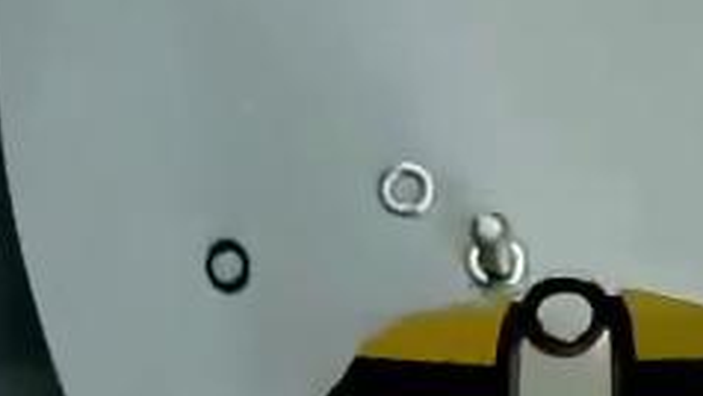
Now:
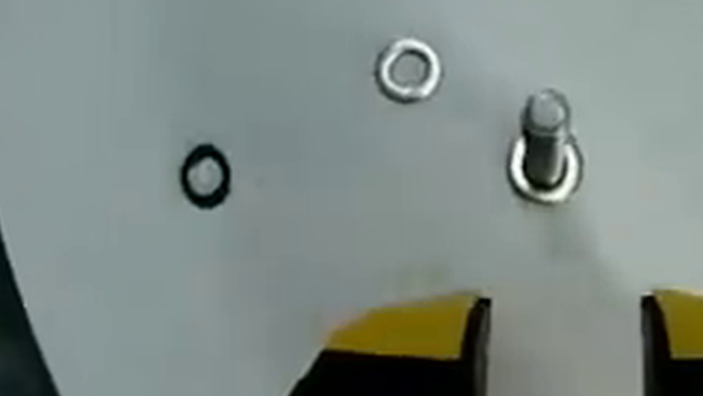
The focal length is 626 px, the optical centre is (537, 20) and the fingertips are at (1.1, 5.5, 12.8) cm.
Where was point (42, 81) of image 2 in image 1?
[75, 167]
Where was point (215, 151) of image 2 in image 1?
[235, 245]
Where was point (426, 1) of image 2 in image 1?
[425, 123]
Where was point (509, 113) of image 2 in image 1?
[464, 229]
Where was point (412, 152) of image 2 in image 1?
[407, 255]
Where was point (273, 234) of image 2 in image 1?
[285, 318]
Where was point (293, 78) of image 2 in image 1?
[306, 187]
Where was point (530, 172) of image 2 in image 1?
[485, 268]
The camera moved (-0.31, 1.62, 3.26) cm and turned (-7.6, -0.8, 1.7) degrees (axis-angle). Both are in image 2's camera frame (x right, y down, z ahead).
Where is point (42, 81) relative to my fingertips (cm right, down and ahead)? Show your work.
In image 1: (75, 167)
Lens distortion: too large to triangulate
Depth by eye ≈ 17.7 cm
Right of the camera ≈ -18.3 cm
Down from the camera ≈ 2.3 cm
From the fingertips = (right, down, depth) − fingertips = (-18.3, 2.3, 17.7) − (1.1, 5.5, 12.8) = (-19.4, -3.2, 4.9) cm
If I closed now, would that point be between the fingertips? no
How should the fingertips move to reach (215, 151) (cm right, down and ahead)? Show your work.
In image 1: (235, 245)
Lens distortion: too large to triangulate
Depth by eye ≈ 16.9 cm
Right of the camera ≈ -9.8 cm
Down from the camera ≈ 4.0 cm
From the fingertips = (right, down, depth) − fingertips = (-9.8, 4.0, 16.9) − (1.1, 5.5, 12.8) = (-10.9, -1.5, 4.1) cm
If I closed now, would that point be between the fingertips? no
